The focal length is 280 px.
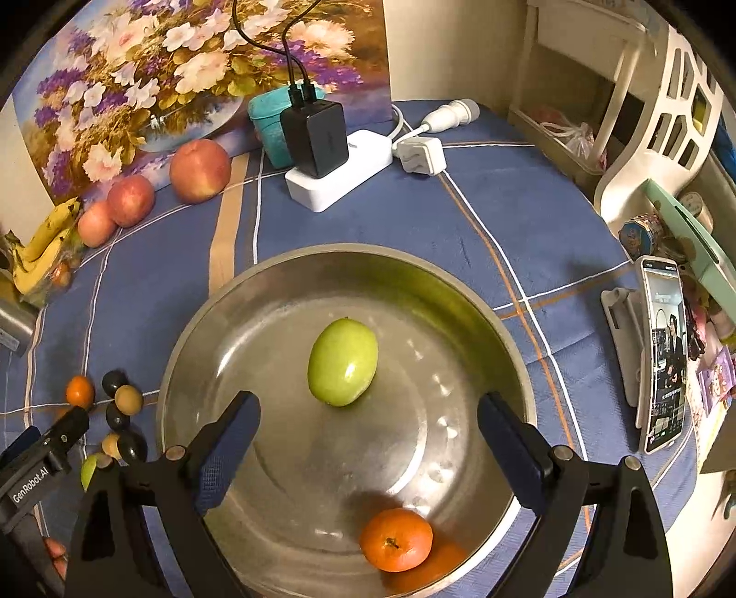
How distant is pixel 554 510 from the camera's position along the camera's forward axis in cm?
4.4

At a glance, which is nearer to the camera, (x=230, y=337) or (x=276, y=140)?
(x=230, y=337)

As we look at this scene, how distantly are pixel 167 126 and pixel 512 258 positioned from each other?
448 millimetres

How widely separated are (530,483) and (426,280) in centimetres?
14.0

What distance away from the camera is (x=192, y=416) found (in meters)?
0.159

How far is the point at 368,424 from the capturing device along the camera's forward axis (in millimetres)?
169

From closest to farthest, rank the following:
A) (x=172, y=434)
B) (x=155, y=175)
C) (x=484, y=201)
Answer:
(x=172, y=434), (x=484, y=201), (x=155, y=175)

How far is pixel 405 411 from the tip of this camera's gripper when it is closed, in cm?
5.3

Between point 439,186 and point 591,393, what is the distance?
0.238 meters

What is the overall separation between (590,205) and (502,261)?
7.79 inches

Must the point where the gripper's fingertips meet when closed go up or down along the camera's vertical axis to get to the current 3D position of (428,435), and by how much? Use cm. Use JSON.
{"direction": "down", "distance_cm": 3.9}

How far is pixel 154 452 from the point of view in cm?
15.7

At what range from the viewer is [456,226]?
23.5 cm

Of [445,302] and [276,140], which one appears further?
[276,140]

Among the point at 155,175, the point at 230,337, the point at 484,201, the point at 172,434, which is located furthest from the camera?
the point at 155,175

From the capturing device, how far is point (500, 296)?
0.201 meters

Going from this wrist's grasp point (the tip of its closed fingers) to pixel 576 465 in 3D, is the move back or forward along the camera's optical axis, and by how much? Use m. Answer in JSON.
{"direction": "back", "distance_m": 0.073}

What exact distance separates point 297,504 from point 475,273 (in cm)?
21.1

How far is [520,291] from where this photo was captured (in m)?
0.202

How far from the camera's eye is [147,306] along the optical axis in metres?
0.214

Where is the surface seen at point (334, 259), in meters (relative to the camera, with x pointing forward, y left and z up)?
(0.191, 0.022, 0.039)

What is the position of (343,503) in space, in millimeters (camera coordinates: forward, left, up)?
(147, 14, -116)

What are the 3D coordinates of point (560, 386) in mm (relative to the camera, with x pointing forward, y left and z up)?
(167, -143, -51)

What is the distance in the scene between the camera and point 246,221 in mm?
248

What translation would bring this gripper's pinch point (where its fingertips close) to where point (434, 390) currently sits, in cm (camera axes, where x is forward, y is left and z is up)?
(4.5, -4.3, -1.1)

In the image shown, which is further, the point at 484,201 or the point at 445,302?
the point at 484,201

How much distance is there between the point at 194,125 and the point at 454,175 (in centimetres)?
34.2
